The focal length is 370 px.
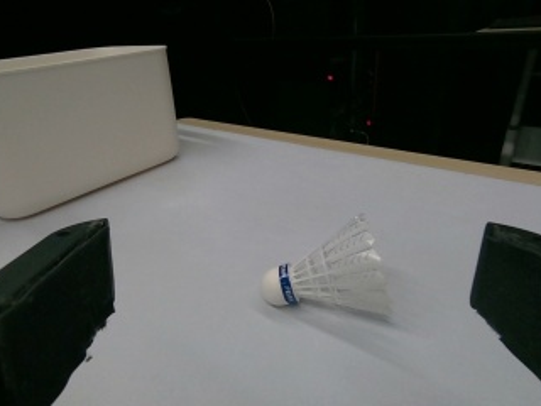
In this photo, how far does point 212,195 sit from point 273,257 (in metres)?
0.141

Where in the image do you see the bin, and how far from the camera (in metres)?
(49,119), 0.366 metres

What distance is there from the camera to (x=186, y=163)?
0.508 m

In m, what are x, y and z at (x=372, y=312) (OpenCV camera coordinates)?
(0.065, 0.070, 0.237)

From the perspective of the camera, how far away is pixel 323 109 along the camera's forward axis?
1.616 meters

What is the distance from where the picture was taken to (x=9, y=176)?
356 millimetres

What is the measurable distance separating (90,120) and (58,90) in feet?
0.149

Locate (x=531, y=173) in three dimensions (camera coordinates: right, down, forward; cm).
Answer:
(31.6, -3.6, 45.6)

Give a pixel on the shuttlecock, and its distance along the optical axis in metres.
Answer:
(328, 274), 0.222 metres

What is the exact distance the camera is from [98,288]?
0.080 metres

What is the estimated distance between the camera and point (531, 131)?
63.01 inches

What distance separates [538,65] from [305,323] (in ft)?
5.322

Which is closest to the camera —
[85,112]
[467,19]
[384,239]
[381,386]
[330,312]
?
[381,386]

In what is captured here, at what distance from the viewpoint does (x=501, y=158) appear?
5.050 feet

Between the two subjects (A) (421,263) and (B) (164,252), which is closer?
(A) (421,263)

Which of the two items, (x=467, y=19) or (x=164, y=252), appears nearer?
(x=164, y=252)

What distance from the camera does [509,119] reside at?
1.484m

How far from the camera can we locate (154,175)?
47.6 centimetres

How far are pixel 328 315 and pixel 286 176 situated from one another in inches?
9.08
